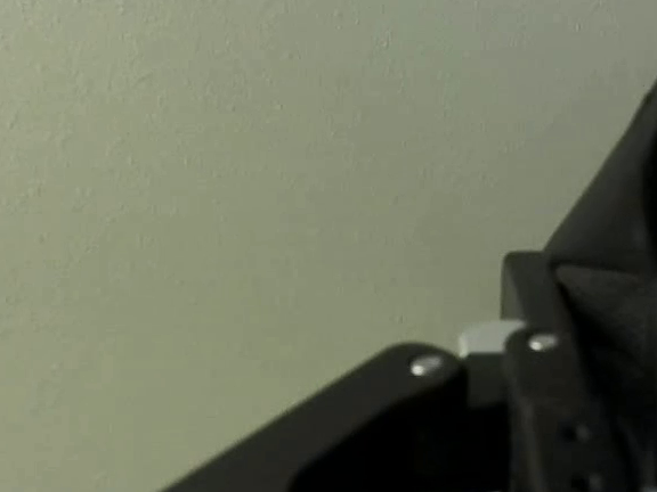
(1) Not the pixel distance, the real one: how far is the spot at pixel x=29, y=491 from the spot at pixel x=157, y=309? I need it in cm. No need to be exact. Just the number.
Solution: 20
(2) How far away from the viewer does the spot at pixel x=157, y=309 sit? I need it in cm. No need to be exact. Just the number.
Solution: 76
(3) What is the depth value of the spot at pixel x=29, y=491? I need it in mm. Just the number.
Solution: 779
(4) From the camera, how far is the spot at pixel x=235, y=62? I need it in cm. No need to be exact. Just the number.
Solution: 70
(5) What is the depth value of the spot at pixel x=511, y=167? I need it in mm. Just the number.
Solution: 828
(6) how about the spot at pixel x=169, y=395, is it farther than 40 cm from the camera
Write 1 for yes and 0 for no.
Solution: 1
